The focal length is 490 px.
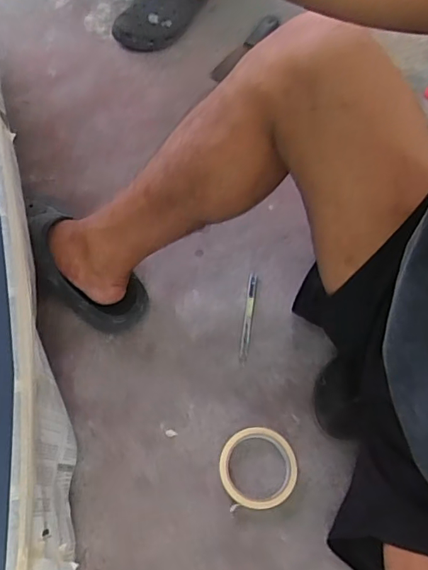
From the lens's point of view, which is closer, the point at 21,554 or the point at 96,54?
the point at 21,554

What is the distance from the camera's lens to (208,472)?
0.62 m

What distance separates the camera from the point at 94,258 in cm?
62.7

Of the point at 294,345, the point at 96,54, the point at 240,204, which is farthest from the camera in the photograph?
the point at 96,54

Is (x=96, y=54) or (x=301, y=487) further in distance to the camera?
(x=96, y=54)

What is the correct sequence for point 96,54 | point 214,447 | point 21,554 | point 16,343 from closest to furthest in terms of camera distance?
point 21,554 → point 16,343 → point 214,447 → point 96,54

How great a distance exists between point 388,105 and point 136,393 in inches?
18.28

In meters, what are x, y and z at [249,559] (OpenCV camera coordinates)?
(0.043, 0.329, 0.582)

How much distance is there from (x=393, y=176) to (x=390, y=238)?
0.211 feet

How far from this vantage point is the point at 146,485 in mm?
621

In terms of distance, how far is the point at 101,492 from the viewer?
2.018 feet

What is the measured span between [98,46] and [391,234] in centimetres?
70.3

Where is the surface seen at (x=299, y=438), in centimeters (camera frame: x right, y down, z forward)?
(11.5, 20.5, 65.0)

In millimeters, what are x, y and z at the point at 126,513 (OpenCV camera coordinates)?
(-108, 285, 606)

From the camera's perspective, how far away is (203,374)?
681 mm

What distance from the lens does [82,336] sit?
693mm

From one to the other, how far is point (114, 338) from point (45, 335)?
0.10 metres

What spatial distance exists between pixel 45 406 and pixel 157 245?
0.23 meters

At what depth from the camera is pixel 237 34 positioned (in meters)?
0.96

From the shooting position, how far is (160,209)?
1.899 feet

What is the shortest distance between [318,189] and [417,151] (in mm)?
101

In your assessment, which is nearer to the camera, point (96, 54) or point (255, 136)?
point (255, 136)

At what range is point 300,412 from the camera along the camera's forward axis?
0.67m
